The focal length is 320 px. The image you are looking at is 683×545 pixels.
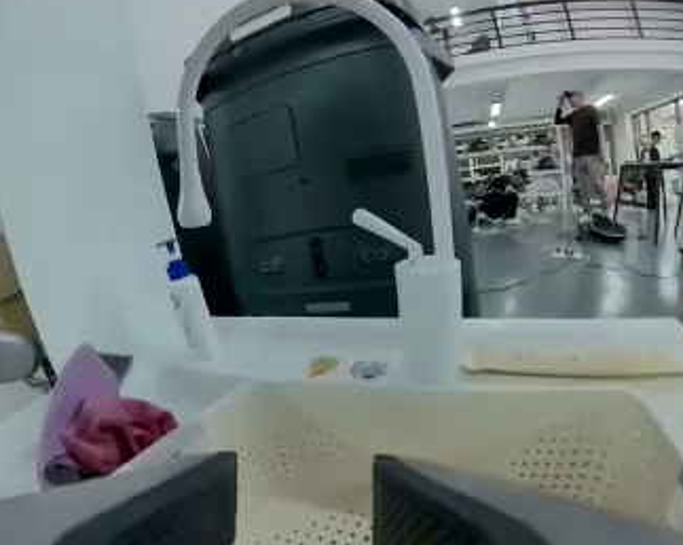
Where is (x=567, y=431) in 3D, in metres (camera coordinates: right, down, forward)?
(0.180, 0.119, 0.207)

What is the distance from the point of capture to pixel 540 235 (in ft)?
10.429

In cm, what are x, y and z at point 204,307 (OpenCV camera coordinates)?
(-18.2, 4.5, 39.8)

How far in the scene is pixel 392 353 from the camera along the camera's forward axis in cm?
34.2

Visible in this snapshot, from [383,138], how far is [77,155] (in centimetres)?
50.0

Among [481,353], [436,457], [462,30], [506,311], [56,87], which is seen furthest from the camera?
[462,30]

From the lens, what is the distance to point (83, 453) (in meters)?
0.208

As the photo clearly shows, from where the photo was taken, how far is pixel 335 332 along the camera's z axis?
0.393 meters

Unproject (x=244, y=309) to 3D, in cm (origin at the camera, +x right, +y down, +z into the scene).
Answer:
(-23.3, 8.7, 73.7)

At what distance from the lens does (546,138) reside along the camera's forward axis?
4.723 metres

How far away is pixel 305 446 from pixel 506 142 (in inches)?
233.60

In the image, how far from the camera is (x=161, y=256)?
0.516 metres

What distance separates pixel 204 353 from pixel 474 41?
6135 mm

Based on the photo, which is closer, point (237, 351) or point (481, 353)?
point (481, 353)

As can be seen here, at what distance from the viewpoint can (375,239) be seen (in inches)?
23.50

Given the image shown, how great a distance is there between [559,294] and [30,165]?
7.728ft

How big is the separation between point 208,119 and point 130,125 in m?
0.234

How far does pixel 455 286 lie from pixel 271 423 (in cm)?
22.8

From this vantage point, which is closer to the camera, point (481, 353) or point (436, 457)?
point (436, 457)

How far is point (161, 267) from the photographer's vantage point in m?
0.514

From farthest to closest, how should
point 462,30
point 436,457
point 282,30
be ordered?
point 462,30
point 282,30
point 436,457

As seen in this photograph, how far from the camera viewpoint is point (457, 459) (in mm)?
244

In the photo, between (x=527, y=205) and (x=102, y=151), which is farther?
(x=527, y=205)
